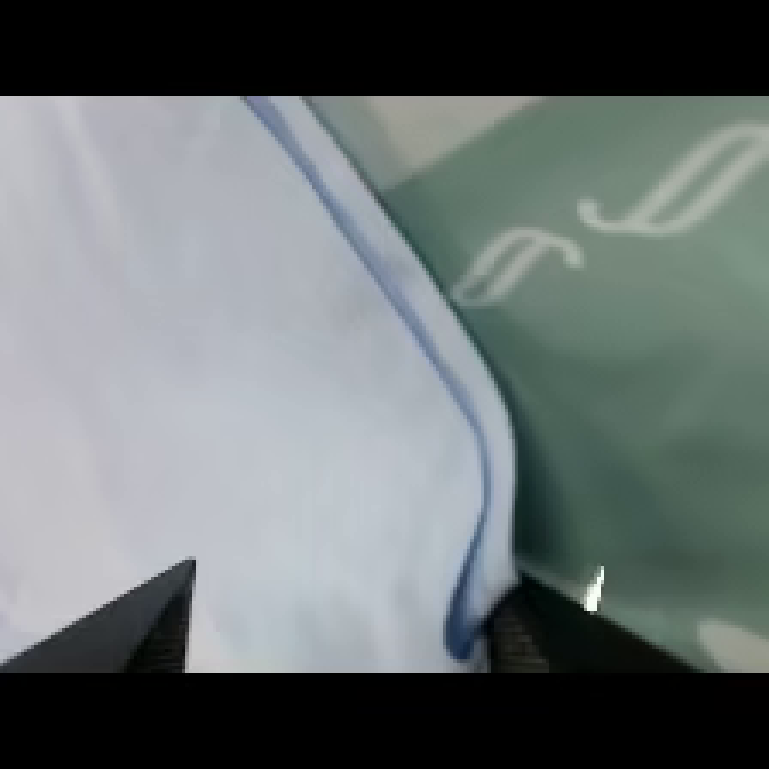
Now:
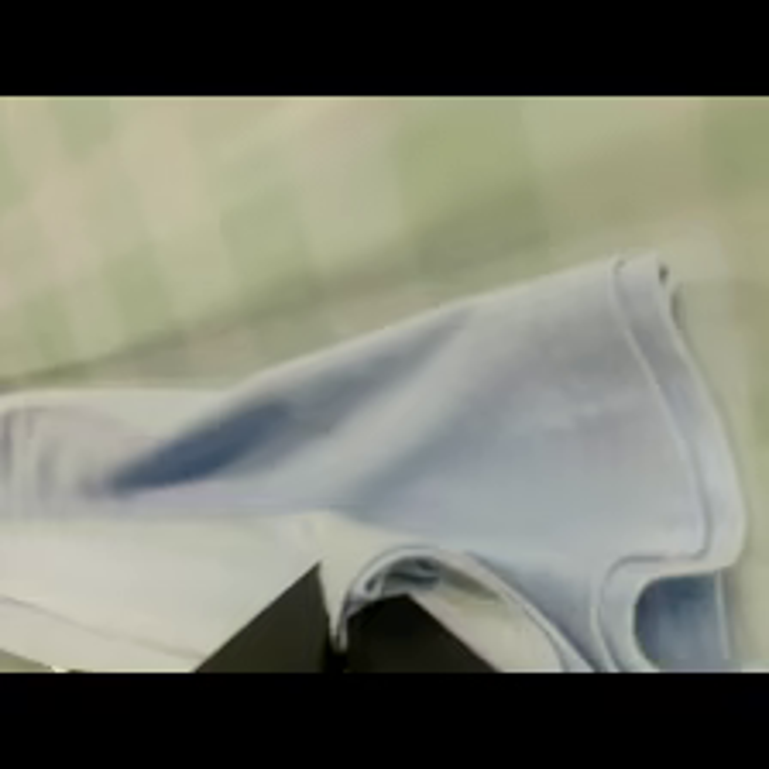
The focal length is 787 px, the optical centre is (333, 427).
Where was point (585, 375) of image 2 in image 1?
out of view
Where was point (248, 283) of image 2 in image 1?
out of view
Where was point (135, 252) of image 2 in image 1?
out of view
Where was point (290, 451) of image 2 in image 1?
out of view
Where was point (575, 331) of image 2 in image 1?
out of view
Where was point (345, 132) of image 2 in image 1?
out of view
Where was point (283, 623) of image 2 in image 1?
on the gripper
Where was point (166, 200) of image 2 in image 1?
out of view
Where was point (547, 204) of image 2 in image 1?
out of view
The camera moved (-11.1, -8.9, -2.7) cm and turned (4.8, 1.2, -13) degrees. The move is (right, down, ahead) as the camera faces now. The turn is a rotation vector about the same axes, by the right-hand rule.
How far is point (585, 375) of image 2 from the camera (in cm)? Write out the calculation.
Same point in image 1: out of view, so can't triangulate
Estimated depth ≈ 19.8 cm
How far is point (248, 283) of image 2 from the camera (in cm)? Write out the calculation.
Same point in image 1: out of view, so can't triangulate
Estimated depth ≈ 27.2 cm
